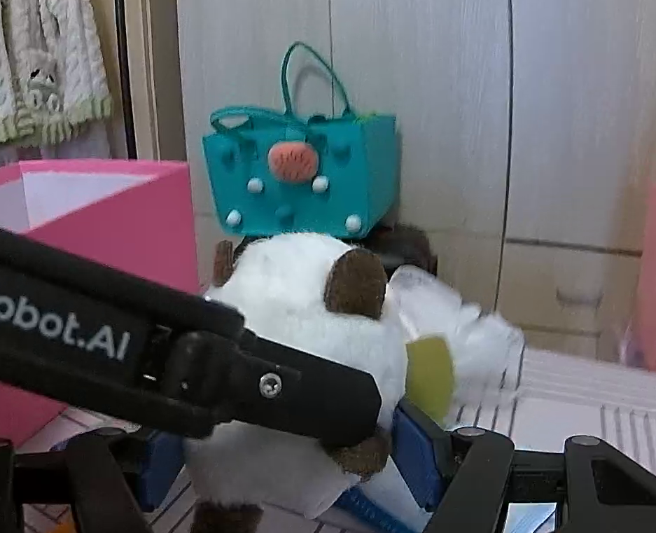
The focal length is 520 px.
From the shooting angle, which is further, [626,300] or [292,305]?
[626,300]

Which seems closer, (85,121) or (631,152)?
(631,152)

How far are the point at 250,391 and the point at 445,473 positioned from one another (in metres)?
0.04

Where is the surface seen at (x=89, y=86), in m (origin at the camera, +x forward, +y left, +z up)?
(1.128, 0.574, 0.449)

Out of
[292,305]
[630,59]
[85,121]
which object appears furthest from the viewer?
[85,121]

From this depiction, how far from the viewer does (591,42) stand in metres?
0.83

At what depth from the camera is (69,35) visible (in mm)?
1076

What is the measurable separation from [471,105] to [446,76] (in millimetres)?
72

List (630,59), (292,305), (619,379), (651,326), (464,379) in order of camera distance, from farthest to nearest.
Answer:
(630,59), (651,326), (619,379), (464,379), (292,305)

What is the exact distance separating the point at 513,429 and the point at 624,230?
0.85 metres

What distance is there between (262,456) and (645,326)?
801 mm

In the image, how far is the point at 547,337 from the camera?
1.06m

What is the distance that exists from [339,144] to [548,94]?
42.1 centimetres

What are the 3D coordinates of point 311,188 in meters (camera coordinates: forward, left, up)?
(0.885, 0.027, 0.134)

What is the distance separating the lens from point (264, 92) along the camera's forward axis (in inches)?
41.19

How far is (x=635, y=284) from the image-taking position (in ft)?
3.15

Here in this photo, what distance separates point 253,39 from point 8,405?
3.136ft

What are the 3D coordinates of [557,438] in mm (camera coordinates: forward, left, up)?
(258, -129, -92)

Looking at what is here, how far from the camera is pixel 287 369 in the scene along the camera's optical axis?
0.342 ft

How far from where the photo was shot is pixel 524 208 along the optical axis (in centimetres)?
98.1

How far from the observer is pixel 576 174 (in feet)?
3.04

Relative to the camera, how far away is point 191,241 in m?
0.39

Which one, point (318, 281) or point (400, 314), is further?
point (400, 314)
